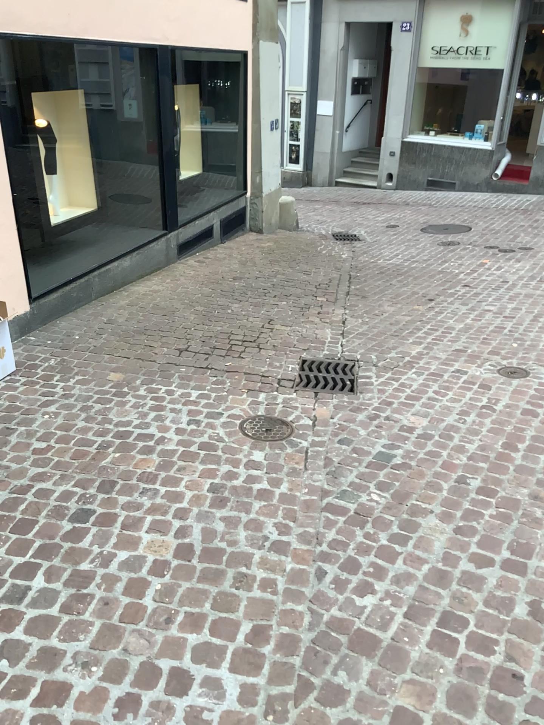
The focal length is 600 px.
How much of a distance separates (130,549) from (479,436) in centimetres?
177

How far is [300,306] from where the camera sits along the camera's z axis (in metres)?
4.90

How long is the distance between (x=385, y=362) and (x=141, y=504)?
2026mm

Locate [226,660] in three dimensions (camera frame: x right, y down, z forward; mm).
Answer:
(-133, 921, 1810)

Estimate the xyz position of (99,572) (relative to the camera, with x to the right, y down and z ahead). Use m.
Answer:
(-0.61, 0.77, 2.13)

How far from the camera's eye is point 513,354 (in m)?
4.01

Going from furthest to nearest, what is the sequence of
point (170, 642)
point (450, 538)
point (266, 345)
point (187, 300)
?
point (187, 300), point (266, 345), point (450, 538), point (170, 642)

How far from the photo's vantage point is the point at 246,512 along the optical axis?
2475 millimetres

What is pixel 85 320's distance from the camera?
14.5 feet

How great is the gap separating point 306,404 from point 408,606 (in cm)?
152

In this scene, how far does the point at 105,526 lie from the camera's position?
2.35 meters

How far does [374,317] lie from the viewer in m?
4.75

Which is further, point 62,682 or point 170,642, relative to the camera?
point 170,642

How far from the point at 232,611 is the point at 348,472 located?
3.14ft

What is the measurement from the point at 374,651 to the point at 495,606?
0.46 metres

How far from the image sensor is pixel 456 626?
1923 millimetres

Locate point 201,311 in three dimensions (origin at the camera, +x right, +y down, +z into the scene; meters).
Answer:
(-0.54, -0.33, 4.65)

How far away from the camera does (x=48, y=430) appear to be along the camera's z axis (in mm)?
2990

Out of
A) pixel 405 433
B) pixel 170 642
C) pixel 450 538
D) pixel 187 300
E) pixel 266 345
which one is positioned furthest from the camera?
pixel 187 300

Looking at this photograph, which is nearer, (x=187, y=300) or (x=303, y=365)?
(x=303, y=365)

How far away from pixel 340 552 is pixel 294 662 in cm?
52

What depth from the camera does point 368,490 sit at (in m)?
2.62

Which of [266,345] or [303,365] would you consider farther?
[266,345]
